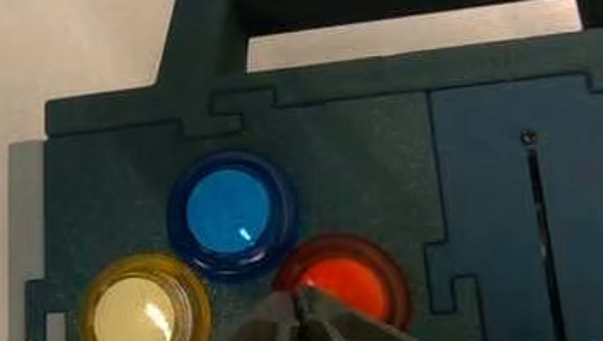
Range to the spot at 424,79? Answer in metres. 0.179 metres
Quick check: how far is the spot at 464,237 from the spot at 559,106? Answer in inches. 1.5 inches
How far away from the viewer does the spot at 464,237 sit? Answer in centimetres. 17.0 centimetres
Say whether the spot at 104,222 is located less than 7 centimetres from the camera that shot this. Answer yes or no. No
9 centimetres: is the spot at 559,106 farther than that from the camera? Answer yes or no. Yes
